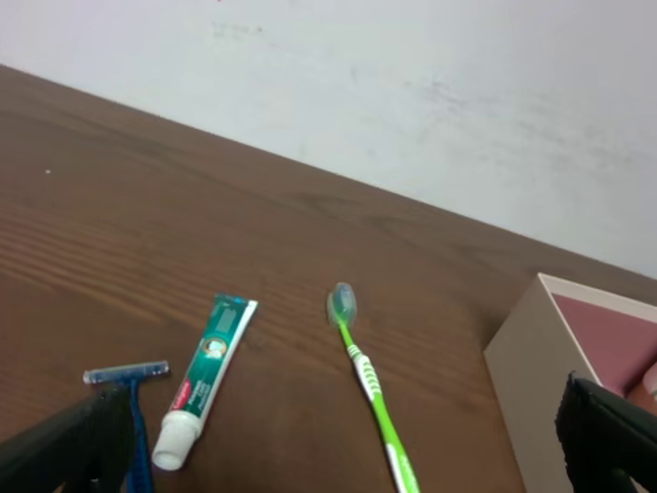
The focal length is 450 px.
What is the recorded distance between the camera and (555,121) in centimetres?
54.9

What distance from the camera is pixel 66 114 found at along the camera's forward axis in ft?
1.760

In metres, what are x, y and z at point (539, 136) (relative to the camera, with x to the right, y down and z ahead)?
(0.272, -0.141, 0.562)

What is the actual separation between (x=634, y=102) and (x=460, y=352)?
15.73 inches

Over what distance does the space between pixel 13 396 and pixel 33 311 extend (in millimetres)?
67

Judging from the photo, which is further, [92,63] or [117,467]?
[92,63]

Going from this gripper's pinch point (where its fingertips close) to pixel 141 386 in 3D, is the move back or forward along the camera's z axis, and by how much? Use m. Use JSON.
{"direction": "forward", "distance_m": 0.174}

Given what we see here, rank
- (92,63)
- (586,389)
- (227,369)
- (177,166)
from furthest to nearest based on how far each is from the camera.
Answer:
1. (92,63)
2. (177,166)
3. (227,369)
4. (586,389)

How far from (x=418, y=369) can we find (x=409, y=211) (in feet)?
0.919

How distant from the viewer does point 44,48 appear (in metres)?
0.583

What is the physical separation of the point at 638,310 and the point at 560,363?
0.131 metres

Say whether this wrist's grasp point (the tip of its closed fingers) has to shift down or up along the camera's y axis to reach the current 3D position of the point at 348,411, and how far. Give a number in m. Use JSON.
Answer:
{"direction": "down", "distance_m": 0.077}

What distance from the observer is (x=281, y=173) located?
572 millimetres

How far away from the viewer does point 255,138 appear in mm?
612

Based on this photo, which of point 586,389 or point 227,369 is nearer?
point 586,389

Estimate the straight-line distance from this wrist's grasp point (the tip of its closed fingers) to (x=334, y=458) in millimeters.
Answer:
195

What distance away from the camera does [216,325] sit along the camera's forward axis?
312mm

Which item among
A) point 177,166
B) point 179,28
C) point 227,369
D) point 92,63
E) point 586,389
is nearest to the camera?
point 586,389

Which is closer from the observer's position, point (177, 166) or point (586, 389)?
point (586, 389)

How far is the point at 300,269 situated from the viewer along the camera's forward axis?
0.416m

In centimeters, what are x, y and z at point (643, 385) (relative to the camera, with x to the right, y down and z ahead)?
(27.1, 11.9, 37.1)

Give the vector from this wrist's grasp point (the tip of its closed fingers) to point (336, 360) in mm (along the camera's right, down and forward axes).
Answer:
(5, 52, 238)

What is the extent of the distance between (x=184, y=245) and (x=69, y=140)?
216 mm

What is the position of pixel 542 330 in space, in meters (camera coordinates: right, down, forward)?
(0.152, 0.060, 0.310)

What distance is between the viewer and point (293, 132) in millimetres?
600

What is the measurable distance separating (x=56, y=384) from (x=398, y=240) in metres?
0.361

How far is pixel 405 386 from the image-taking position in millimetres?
332
